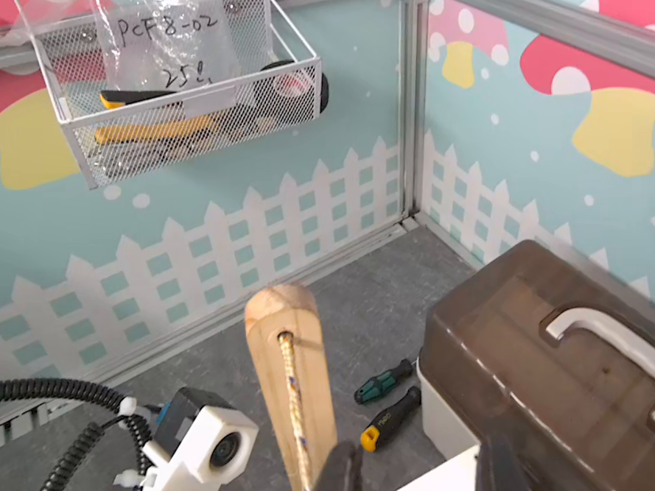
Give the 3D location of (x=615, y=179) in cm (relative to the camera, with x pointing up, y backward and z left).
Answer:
(7.4, -54.9, -35.1)

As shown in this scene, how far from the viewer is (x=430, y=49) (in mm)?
763

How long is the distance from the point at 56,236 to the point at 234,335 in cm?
25.9

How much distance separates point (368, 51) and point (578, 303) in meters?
0.476

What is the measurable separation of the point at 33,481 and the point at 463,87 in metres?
0.728

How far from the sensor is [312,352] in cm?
19.5

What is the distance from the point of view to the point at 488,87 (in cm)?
68.3

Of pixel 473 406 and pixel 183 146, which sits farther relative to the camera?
pixel 183 146

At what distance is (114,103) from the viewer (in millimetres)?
466

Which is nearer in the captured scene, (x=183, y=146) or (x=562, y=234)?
(x=183, y=146)

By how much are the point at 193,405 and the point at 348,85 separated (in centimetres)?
57.3

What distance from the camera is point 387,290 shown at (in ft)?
2.650

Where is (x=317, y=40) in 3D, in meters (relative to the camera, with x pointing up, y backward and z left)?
(0.273, -0.694, 0.010)

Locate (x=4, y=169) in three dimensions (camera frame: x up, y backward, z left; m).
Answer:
(0.081, -0.604, 0.345)

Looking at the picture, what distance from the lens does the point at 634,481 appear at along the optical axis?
35.5cm

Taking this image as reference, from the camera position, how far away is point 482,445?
0.307 ft

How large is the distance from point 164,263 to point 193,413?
0.513 meters

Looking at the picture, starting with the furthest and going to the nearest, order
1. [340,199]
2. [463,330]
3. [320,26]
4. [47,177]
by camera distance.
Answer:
[340,199] > [320,26] > [47,177] > [463,330]

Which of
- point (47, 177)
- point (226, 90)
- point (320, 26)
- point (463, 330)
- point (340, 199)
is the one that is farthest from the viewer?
point (340, 199)

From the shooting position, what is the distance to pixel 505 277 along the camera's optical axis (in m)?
0.509

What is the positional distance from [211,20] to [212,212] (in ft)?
0.974

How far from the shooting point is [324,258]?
3.113 feet

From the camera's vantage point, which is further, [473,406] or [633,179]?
[633,179]
